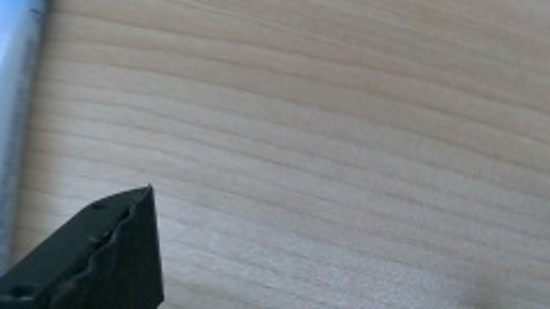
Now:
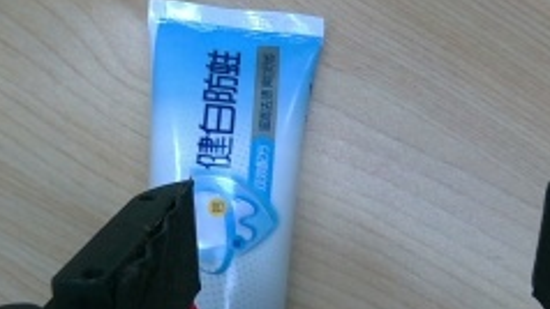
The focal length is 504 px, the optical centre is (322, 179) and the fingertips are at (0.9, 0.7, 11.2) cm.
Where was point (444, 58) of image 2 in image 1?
out of view
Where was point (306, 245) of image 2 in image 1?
[48, 148]
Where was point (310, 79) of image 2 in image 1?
out of view
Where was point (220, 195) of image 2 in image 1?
out of view
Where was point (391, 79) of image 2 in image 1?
out of view
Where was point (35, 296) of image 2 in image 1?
out of view
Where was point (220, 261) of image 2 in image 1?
out of view
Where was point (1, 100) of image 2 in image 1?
out of view
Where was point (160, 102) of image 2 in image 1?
out of view
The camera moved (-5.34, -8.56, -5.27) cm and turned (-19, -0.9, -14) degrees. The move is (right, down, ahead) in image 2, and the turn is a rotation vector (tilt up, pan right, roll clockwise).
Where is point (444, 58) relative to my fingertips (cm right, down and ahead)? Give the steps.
Match in image 1: out of view, so can't triangulate
Depth by eye ≈ 18.2 cm
Right of the camera = (x − centre x) × depth ÷ focal length = (444 − 322) × 18.2 ÷ 504 = 4.4 cm
Down from the camera = (y − centre y) × depth ÷ focal length = (58 − 179) × 18.2 ÷ 504 = -4.4 cm
From the fingertips = (right, down, depth) − fingertips = (4.4, -4.4, 18.2) − (0.9, 0.7, 11.2) = (3.5, -5.1, 7.0) cm
Would the fingertips close on that exact spot? no
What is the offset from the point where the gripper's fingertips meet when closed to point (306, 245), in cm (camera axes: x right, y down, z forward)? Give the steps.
Match in image 1: (48, 148)
Lens distortion: small
Without the rotation = (48, 148) rotated by (19, 0.9, 14) degrees = (69, -101)
Disparity in y = -101 − 245 = -346 px
Pixels from centre = -101 − 179 = -280 px
Depth = (focal length × move down − pixels from centre × move ahead) ÷ disparity = (504 × (-8.56) − (-280) × (-5.27)) ÷ (-346) = (-4314.24 − 1475.6) ÷ (-346) = -5789.84 ÷ (-346) = 16.7 cm
Right of the camera = (x − centre x) × depth ÷ focal length = (306 − 322) × 16.7 ÷ 504 = -0.5 cm
Down from the camera = (y − centre y) × depth ÷ focal length = (245 − 179) × 16.7 ÷ 504 = 2.2 cm
From the fingertips = (right, down, depth) − fingertips = (-0.5, 2.2, 16.7) − (0.9, 0.7, 11.2) = (-1.4, 1.5, 5.5) cm
Would the fingertips close on that exact spot? no
